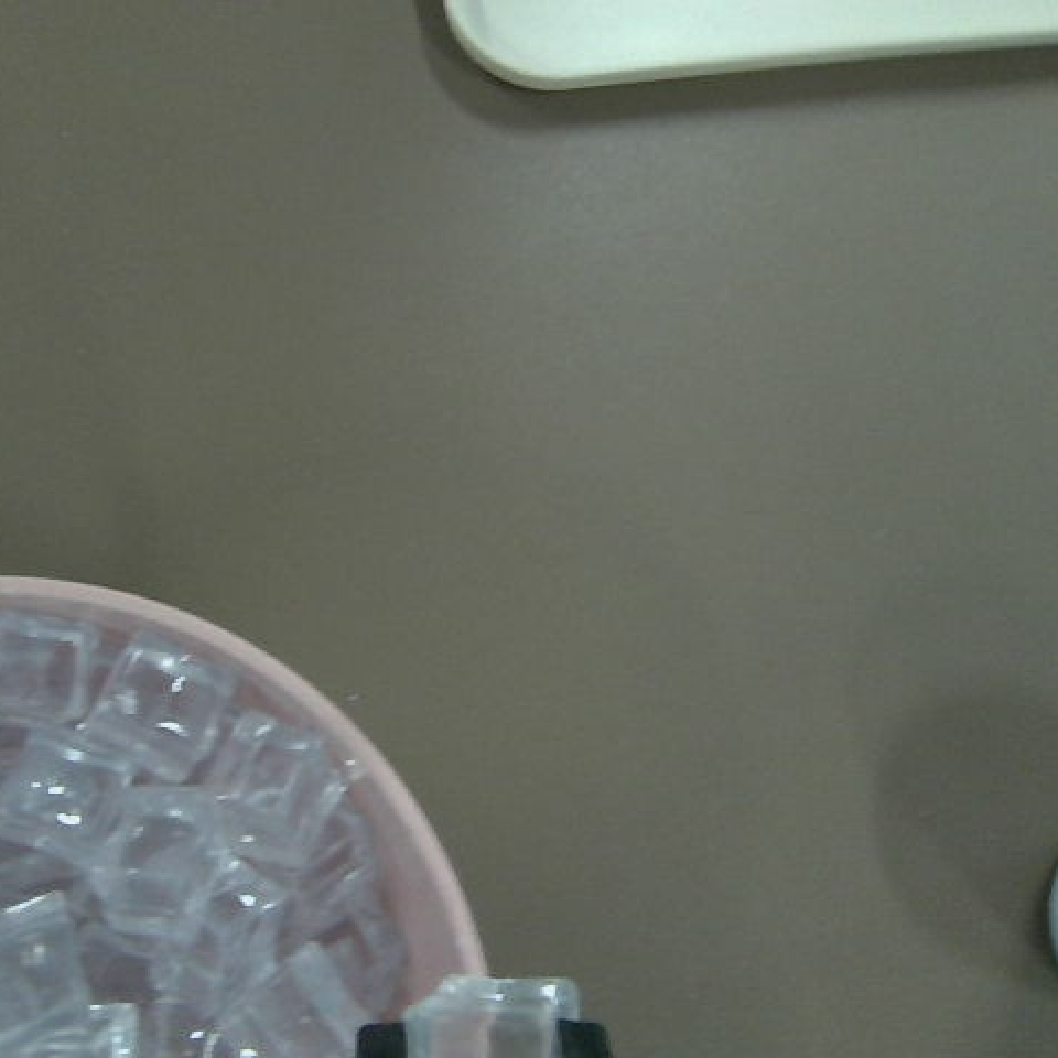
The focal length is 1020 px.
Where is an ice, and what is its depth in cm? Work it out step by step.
Pixel: (159, 693)
Edge pixels: (109, 679), (215, 737)
Size in the image = sqrt((215 - 109)^2 + (737 - 679)^2) = 121 px
Actual size ≈ 2.6 cm
Depth = focal length * actual size / size in the image = 1020 * 2.6 / 121 = 21.9 cm
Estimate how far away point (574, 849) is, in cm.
28.8
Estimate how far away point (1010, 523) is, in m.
0.321
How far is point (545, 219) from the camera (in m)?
0.328
